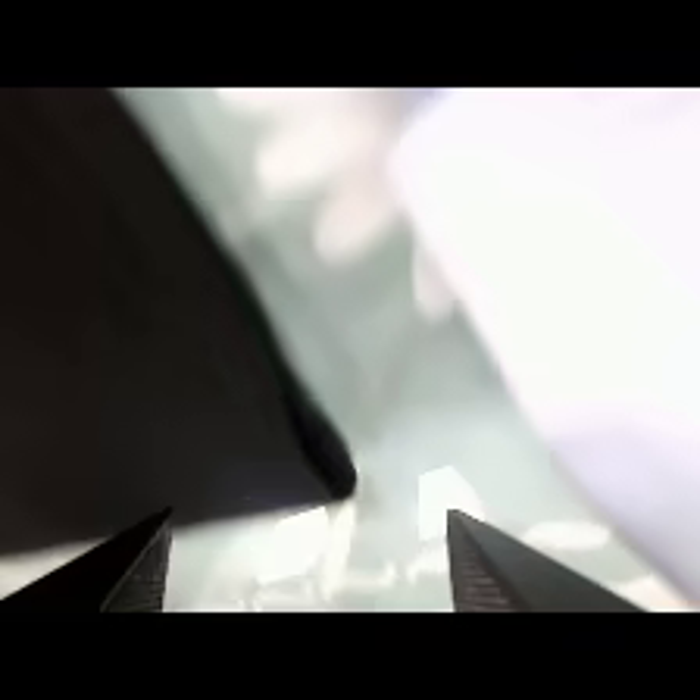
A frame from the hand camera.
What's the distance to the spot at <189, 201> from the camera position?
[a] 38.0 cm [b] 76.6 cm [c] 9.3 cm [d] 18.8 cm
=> d
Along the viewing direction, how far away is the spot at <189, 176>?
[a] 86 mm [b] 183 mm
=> b
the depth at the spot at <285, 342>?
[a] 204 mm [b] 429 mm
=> a
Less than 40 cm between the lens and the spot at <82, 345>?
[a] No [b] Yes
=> b
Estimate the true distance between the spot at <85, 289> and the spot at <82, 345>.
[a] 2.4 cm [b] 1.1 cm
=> a
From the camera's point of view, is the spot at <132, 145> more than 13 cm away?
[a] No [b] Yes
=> b
